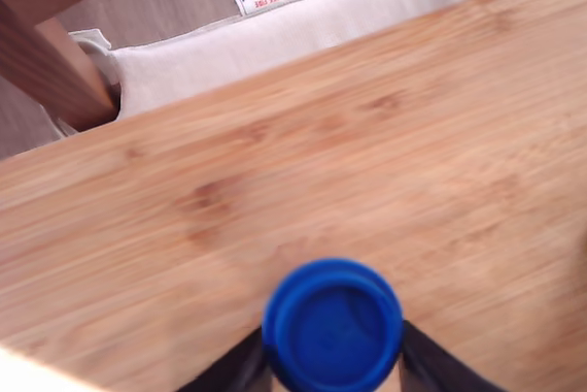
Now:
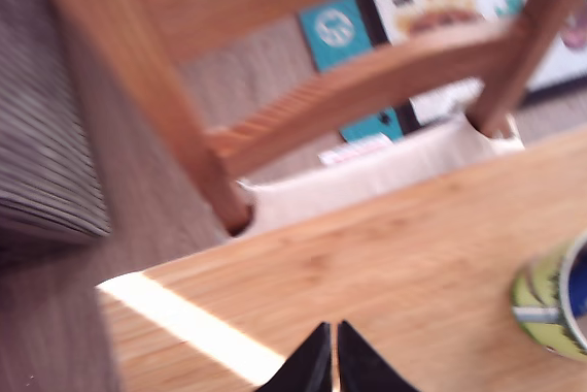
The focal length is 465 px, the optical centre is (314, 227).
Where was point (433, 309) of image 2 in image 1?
[451, 283]
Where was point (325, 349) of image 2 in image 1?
on the gripper
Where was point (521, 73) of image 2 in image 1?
out of view
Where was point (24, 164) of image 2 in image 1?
out of view
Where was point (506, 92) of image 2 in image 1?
out of view
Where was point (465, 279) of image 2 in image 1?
[515, 217]
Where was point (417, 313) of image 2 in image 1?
[421, 291]
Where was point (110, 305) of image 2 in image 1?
out of view
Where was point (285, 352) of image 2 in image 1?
out of view
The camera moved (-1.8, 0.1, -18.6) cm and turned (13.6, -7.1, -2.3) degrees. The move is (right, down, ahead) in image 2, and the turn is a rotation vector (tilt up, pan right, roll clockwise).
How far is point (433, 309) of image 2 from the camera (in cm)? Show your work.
In image 1: (451, 283)
Lens distortion: small
Corrected for the turn = (451, 283) rotated by (-13.6, 7.1, 2.3) degrees = (523, 414)
Disparity in y = 414 − 309 = 105 px
Pixels from centre = 414 − 227 = 187 px
Depth = (focal length × move down − pixels from centre × move ahead) ÷ disparity = (465 × 0.1 − 187 × (-18.6)) ÷ 105 = (46.5 − (-3478.2)) ÷ 105 = 3524.7 ÷ 105 = 33.6 cm
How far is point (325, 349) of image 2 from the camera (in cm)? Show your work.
In image 1: it moves with the camera, so can't triangulate
Depth by eye ≈ 11.3 cm
